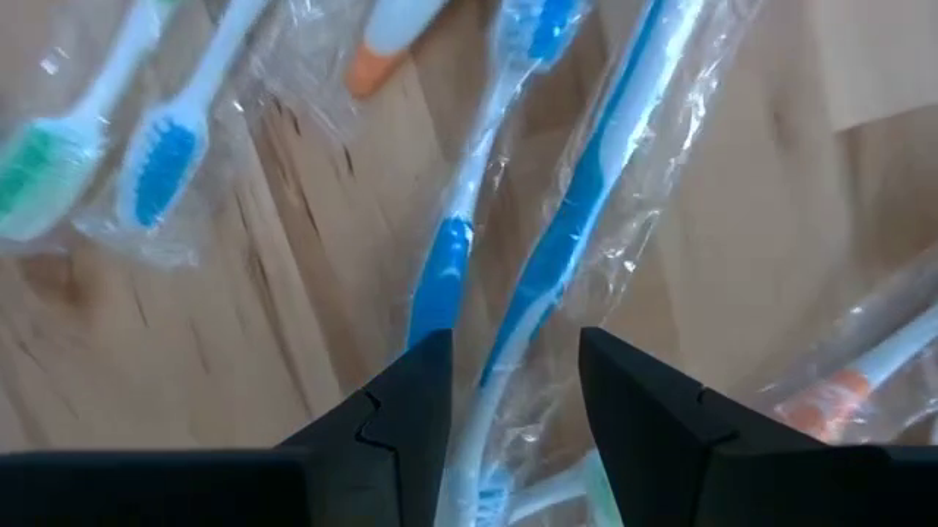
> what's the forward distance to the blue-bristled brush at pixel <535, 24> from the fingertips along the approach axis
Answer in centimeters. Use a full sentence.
The forward offset of the blue-bristled brush at pixel <535, 24> from the gripper's fingertips along the approach axis is 1.6 cm.
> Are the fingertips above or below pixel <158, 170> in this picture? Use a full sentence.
In the picture, the fingertips are below pixel <158, 170>.
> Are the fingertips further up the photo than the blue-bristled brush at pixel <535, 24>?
No.
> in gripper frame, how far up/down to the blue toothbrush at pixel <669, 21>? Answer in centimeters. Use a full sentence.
The TCP, moving up or down in the gripper's own frame to center on the blue toothbrush at pixel <669, 21>, needs to go 6.9 cm up.
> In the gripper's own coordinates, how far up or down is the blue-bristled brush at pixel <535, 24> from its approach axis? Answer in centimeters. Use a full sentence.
For the arm to point straight at the blue-bristled brush at pixel <535, 24>, its up/down shift in the gripper frame is 6.8 cm up.
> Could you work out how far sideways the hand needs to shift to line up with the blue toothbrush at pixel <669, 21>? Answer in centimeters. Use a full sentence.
The side offset from the fingertips to the blue toothbrush at pixel <669, 21> works out to 3.0 cm right.
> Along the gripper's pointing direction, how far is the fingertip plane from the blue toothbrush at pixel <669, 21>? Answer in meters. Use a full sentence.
The along-axis distance from the fingertips to the blue toothbrush at pixel <669, 21> works out to 0.016 m.
